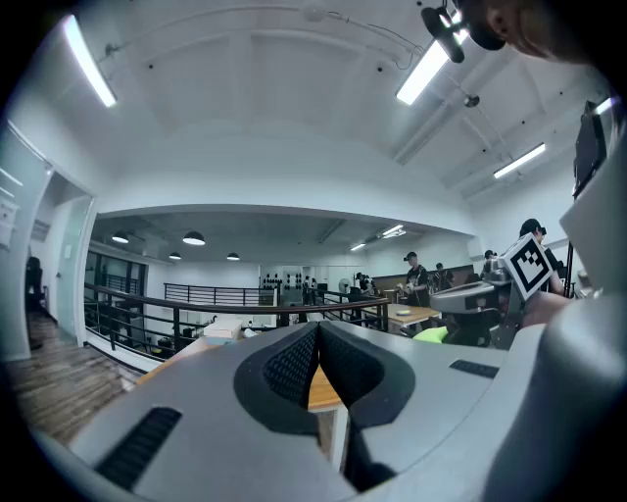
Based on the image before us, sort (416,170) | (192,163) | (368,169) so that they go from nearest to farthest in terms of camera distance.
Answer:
(192,163)
(368,169)
(416,170)

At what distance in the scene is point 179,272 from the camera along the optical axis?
5643mm

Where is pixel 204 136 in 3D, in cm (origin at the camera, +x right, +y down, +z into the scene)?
(-172.6, -177.1, 165.8)

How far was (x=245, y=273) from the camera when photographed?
6472 millimetres

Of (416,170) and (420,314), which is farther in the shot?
(416,170)

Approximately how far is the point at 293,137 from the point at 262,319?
6079mm

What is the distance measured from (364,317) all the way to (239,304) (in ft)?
19.39

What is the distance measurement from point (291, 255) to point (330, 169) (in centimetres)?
483.0

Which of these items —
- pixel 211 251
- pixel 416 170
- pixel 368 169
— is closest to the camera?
pixel 368 169

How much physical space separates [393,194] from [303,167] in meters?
1.49

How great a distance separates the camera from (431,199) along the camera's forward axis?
2449mm

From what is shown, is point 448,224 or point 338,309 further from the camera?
point 448,224

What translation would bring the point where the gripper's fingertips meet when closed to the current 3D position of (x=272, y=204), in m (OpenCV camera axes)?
(-0.498, -0.587, 1.556)

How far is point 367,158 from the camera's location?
2237mm

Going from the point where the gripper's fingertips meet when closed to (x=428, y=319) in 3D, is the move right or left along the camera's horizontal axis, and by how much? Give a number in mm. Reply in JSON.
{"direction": "right", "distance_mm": 1449}

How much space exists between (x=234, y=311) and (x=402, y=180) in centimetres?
322.8

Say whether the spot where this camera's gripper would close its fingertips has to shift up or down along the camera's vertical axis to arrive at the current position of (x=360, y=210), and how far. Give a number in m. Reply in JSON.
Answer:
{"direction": "up", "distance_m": 0.591}

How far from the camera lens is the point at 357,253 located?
676.8cm

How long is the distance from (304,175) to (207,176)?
4.217ft

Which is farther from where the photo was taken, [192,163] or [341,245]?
[341,245]

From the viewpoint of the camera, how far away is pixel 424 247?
4.54 m

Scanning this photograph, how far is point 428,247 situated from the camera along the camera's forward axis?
14.436 ft

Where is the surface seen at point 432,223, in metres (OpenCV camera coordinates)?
(2.153, -0.489, 2.273)

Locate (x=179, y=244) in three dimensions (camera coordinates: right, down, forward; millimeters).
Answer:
(-6215, -238, 5451)

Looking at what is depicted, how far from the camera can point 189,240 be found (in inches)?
108.98

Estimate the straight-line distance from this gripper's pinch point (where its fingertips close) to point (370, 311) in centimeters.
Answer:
239.1

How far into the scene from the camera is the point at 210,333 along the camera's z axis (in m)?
0.91
